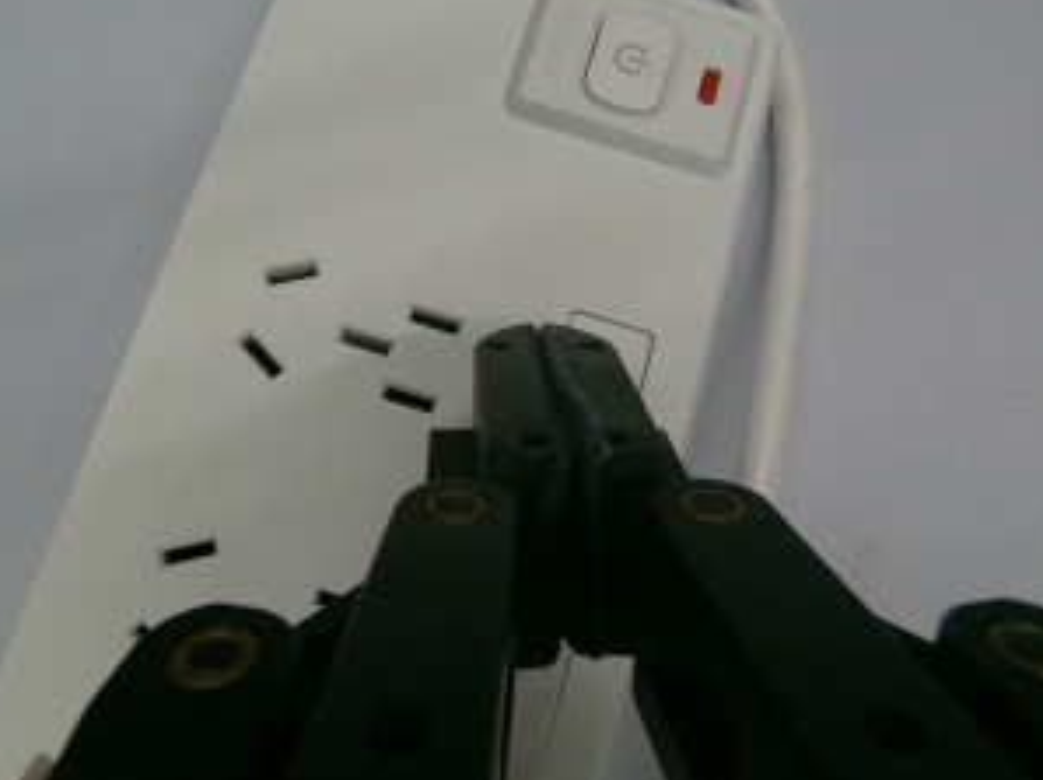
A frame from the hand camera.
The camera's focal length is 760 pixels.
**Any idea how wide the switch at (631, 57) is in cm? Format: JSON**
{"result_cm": 1.3}

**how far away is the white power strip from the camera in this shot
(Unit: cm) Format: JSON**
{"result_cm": 12.2}

